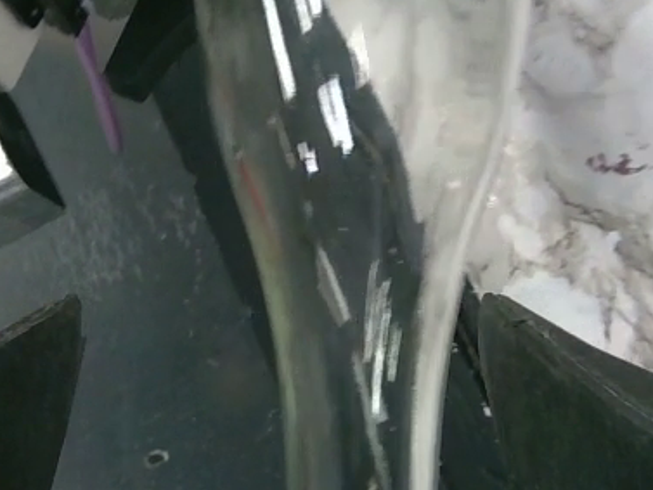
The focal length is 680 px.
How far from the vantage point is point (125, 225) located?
51.8 cm

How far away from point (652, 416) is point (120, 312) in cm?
48.5

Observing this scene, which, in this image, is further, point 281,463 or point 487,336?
point 281,463

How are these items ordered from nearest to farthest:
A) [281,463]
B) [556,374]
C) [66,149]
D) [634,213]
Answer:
[556,374]
[634,213]
[281,463]
[66,149]

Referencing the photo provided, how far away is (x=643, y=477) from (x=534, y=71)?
0.955 ft

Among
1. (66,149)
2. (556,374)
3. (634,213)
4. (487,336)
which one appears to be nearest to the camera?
(556,374)

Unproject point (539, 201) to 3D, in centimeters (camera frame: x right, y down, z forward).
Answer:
(10.5, -2.2, 33.9)

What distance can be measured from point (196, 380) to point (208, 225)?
10.9 centimetres

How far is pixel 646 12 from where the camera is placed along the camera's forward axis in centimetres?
30.9

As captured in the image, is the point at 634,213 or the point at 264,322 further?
the point at 264,322

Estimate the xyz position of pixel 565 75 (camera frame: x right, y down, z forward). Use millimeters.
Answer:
(116, -83, 330)

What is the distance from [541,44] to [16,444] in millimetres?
305

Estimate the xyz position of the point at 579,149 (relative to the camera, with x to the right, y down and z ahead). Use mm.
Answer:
(121, -46, 328)

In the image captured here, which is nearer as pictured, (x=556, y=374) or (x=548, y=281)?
(x=556, y=374)

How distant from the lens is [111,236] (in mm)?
528

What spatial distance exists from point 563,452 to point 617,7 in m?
0.275

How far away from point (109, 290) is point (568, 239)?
35.2cm

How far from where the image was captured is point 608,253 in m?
0.322

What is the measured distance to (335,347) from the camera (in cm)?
14.2

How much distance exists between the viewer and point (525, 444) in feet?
0.396

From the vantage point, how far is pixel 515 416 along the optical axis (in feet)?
0.412

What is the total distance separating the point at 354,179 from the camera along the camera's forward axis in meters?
0.133

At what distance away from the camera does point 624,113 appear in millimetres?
316
